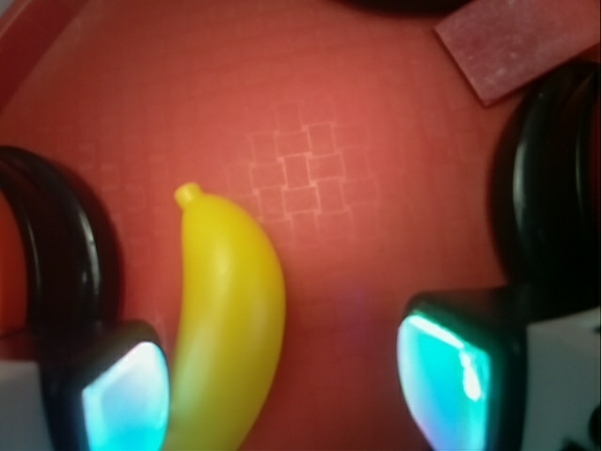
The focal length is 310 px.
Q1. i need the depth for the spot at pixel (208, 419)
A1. 63 millimeters

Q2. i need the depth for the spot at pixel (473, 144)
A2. 84 millimeters

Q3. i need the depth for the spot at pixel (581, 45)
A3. 72 millimeters

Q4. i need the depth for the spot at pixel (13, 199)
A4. 69 millimeters

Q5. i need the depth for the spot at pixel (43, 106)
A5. 100 millimeters

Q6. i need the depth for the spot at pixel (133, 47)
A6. 98 millimeters

